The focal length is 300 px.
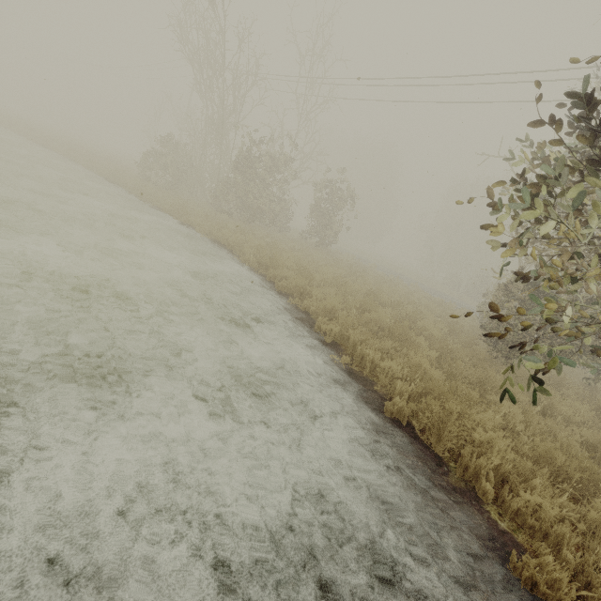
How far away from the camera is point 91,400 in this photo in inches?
128

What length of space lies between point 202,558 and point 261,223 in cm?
1855

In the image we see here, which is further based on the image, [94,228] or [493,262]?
[493,262]

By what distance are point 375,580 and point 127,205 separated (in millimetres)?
15239

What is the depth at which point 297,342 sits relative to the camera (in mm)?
6152

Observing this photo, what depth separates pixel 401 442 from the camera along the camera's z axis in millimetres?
4191

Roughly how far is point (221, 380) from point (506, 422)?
5.11m

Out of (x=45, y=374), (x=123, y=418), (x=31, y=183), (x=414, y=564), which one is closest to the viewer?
(x=414, y=564)

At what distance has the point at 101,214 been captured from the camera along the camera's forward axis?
35.6 ft

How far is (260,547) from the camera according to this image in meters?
2.41

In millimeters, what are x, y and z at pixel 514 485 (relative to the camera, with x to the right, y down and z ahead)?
(2641, 2281, 3715)

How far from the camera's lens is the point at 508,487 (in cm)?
360

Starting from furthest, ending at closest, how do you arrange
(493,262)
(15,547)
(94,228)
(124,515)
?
1. (493,262)
2. (94,228)
3. (124,515)
4. (15,547)

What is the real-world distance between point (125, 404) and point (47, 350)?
137cm

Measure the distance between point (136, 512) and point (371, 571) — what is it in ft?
6.52

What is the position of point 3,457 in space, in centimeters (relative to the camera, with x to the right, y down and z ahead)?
(-239, 127, 242)

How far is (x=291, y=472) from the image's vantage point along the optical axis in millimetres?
3191

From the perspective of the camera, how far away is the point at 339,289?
10.4 m

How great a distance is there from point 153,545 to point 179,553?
20cm

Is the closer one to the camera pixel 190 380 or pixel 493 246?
pixel 493 246

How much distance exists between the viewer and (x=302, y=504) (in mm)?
2887
